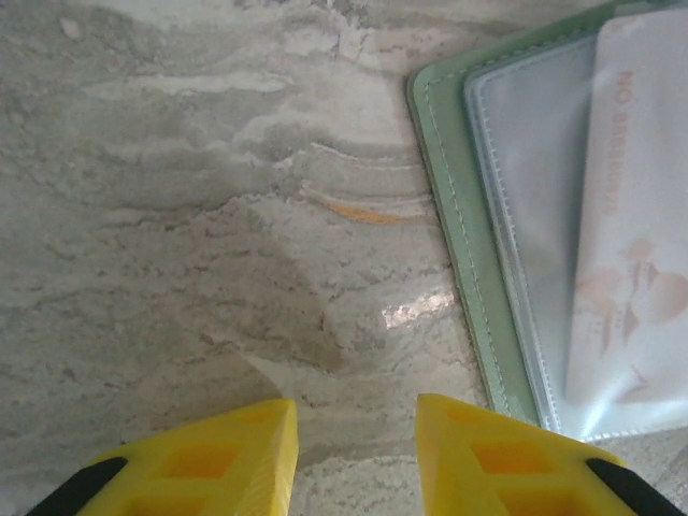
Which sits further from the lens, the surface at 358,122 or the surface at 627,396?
My answer is the surface at 627,396.
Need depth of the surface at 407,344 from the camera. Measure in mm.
100 mm or so.
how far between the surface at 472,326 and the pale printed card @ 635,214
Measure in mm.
About 43 mm.
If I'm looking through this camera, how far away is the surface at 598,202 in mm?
It's about 91 mm away.
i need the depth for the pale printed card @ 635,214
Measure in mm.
Its depth is about 90 mm.
